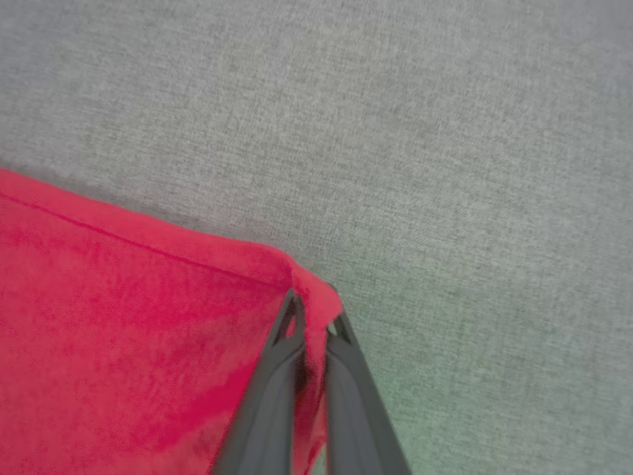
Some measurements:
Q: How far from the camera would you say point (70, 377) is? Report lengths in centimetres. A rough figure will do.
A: approx. 10 centimetres
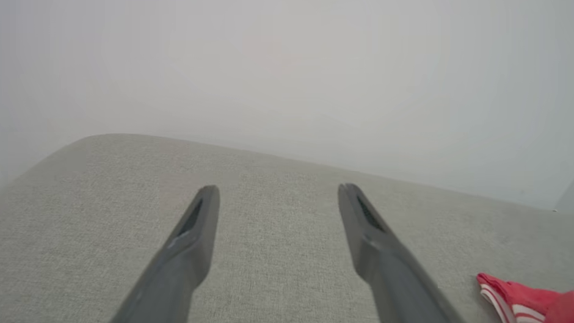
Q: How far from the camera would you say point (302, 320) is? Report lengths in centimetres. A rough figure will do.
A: approx. 23 centimetres
